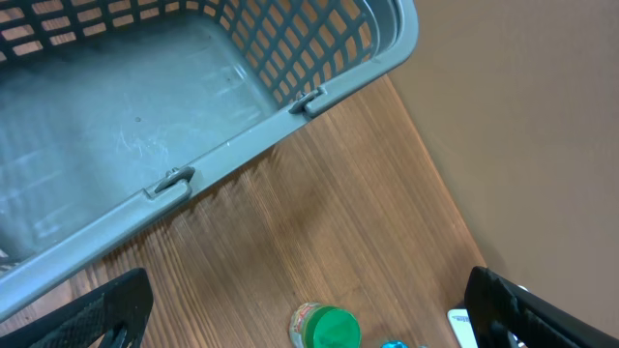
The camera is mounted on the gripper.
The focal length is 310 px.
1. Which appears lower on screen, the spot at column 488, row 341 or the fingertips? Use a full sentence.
In the image, the spot at column 488, row 341 appears lower than the fingertips.
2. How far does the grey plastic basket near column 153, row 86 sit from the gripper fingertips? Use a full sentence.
Right now, the grey plastic basket near column 153, row 86 is 42 cm from the gripper tips.
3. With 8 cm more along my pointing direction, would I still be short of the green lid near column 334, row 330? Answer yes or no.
yes
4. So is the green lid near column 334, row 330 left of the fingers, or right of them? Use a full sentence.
The green lid near column 334, row 330 is positioned to the gripper's right.
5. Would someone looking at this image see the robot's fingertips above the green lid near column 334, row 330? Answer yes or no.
Yes.
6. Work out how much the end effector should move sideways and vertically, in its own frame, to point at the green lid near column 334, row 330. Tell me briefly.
You'd move 3 cm right and 26 cm down.
